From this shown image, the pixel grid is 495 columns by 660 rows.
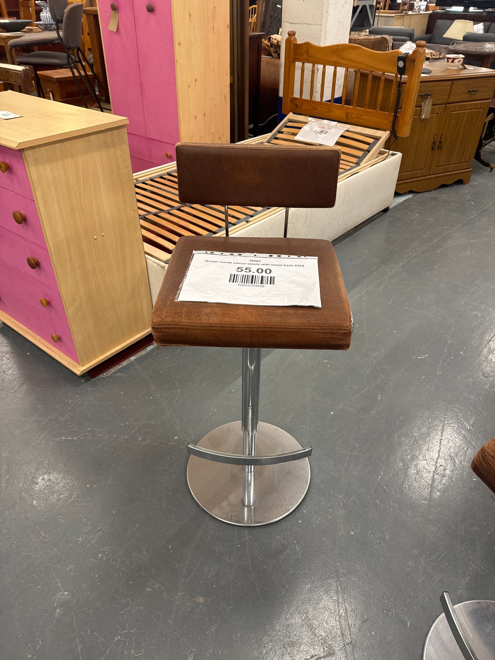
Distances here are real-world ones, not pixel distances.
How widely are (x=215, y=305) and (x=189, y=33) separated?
8.45ft

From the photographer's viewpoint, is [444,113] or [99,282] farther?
[444,113]

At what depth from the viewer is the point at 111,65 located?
129 inches

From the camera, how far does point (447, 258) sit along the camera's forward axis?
2934mm

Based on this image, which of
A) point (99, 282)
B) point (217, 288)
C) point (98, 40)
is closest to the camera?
point (217, 288)

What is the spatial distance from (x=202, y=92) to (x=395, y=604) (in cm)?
314

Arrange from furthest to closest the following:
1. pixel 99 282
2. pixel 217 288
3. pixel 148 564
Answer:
pixel 99 282, pixel 148 564, pixel 217 288

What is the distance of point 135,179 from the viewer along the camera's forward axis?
294cm

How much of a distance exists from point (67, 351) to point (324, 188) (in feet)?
4.17

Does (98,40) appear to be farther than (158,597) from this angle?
Yes

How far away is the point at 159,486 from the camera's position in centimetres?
157

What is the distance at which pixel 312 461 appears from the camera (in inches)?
65.8

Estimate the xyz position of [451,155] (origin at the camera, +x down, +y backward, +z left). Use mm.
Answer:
(-1446, -3781, -1690)

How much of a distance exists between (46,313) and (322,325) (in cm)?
134

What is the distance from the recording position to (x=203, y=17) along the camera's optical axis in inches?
115

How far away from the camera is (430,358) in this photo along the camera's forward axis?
84.7 inches

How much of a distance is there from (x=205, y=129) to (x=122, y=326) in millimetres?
1948

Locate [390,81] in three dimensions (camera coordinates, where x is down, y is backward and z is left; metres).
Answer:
(-1.76, -3.23, -1.01)

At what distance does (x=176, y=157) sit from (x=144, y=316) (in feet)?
3.17

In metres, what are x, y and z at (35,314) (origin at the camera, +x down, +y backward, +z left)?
(-0.07, -2.00, 0.93)

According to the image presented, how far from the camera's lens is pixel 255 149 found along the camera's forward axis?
1286 millimetres

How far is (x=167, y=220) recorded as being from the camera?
2.47 metres
